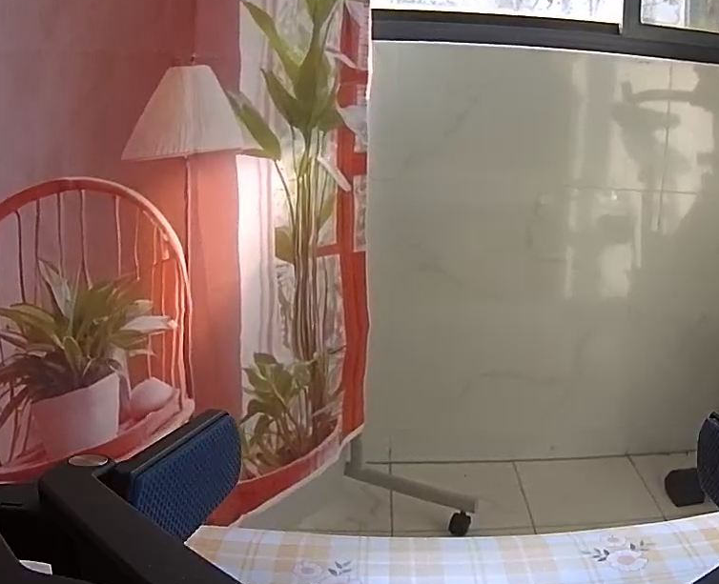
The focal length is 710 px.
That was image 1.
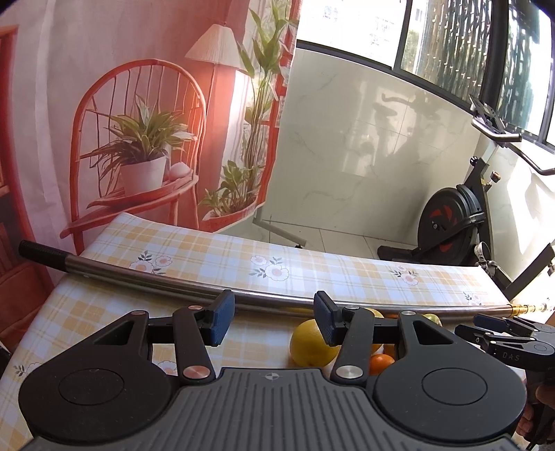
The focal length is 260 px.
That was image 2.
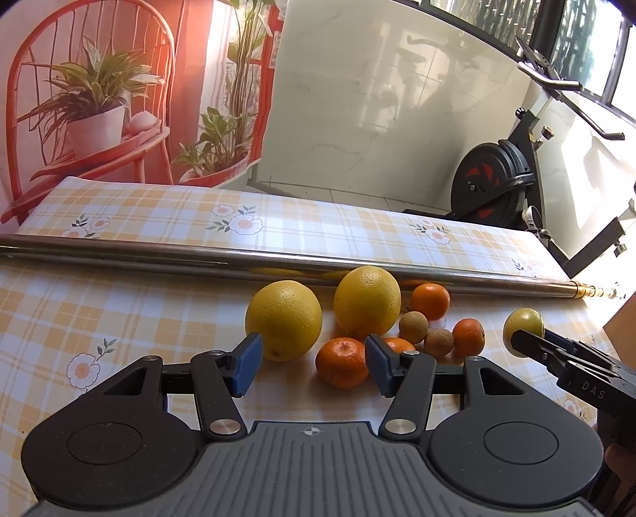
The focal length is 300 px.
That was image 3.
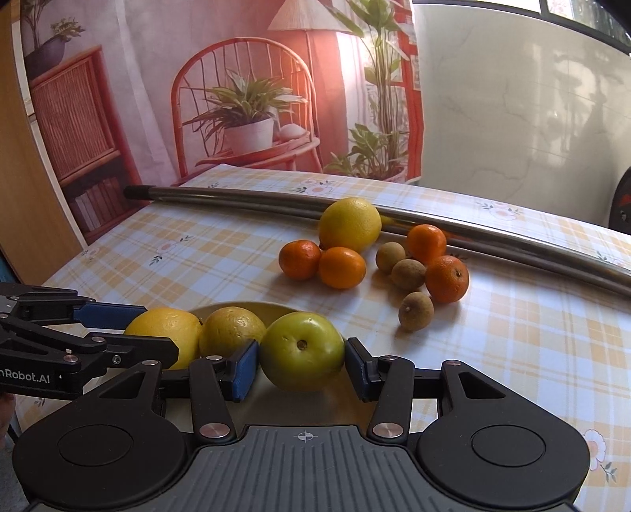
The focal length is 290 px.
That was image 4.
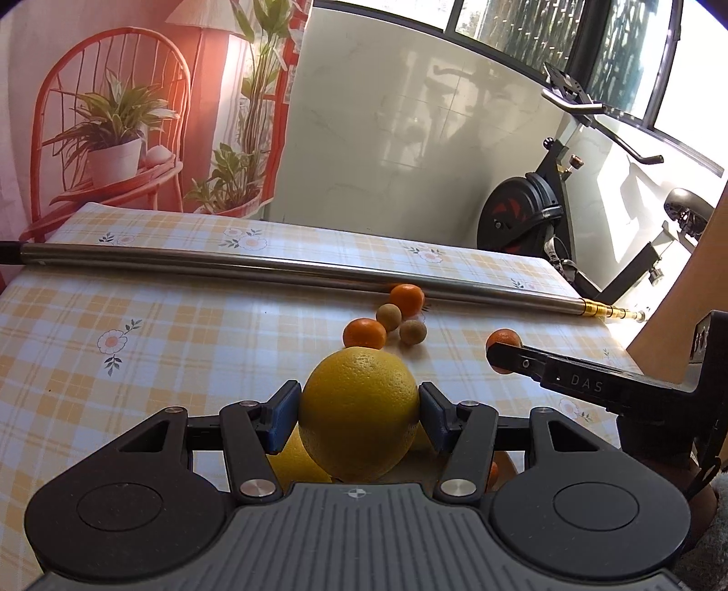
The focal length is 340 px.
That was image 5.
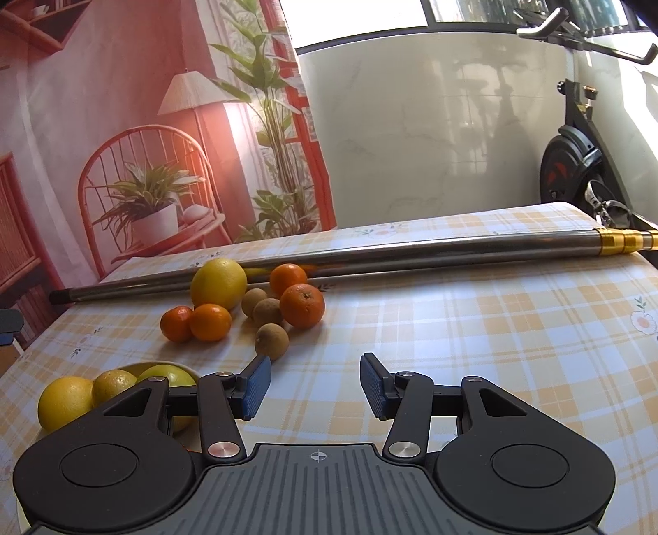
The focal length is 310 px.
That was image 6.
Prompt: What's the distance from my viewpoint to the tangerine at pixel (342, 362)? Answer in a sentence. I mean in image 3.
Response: I'd say 0.20 m.

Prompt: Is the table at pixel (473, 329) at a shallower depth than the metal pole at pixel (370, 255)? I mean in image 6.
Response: yes

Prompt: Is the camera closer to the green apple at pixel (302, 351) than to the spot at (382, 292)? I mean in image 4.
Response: yes

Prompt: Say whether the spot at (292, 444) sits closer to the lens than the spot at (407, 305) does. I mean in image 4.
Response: yes

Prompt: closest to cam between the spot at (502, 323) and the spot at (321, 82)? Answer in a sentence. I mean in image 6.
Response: The nearer one is the spot at (502, 323).

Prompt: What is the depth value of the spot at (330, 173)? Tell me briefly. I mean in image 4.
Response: Close to 0.92 m.

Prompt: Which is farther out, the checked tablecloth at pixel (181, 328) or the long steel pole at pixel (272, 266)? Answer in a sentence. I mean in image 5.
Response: The long steel pole sits farther back.

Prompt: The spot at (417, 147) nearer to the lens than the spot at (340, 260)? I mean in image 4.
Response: no

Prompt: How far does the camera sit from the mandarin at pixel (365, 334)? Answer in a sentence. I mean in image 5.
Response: It's roughly 0.31 m from the lens.

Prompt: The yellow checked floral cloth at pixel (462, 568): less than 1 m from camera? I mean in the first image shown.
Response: yes

